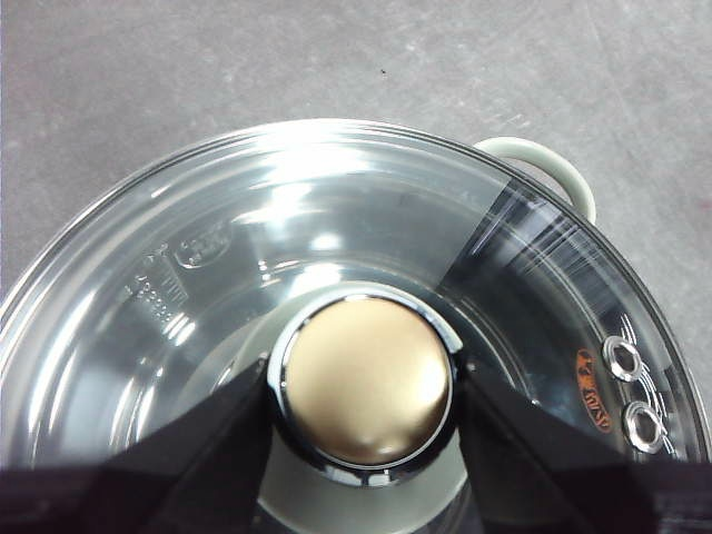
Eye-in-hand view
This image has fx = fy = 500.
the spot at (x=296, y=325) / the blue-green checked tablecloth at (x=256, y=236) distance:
Not in the image
